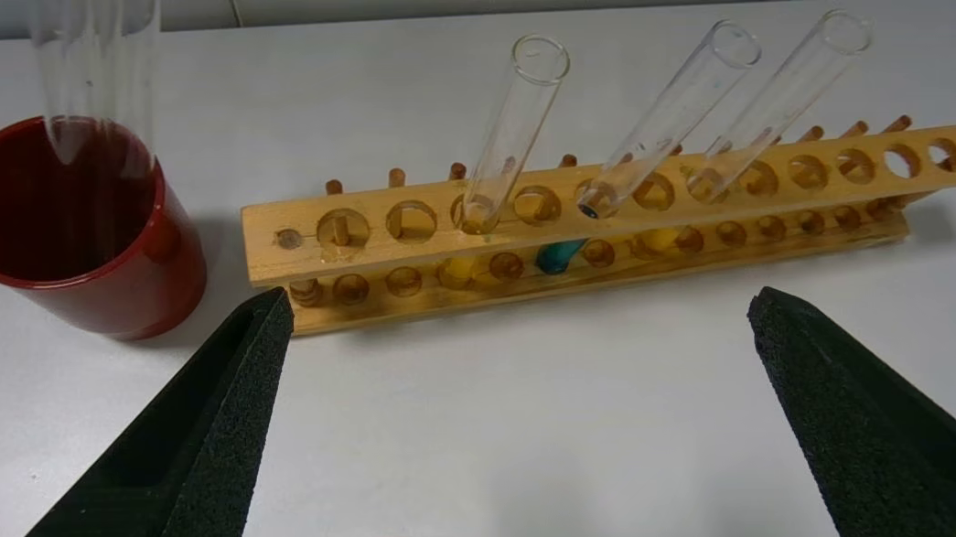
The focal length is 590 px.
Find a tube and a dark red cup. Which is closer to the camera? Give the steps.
Tube: pixel (836, 39), depth ~ 19.9 cm
Dark red cup: pixel (117, 282), depth ~ 24.6 cm
Comparison: 19.9 < 24.6
Closer: tube
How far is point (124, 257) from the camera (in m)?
0.24
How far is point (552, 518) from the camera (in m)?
0.32
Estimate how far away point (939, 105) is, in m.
0.46
